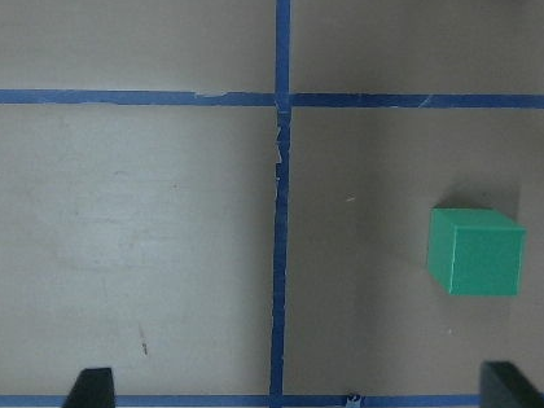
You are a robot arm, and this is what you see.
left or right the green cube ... Right
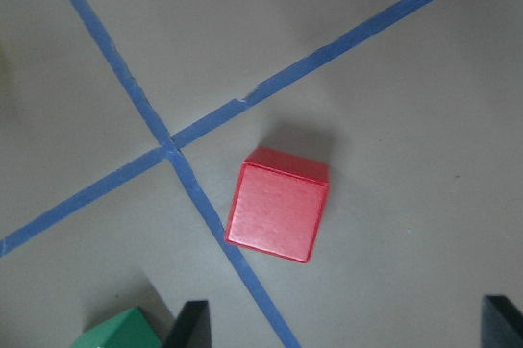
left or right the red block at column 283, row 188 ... Left
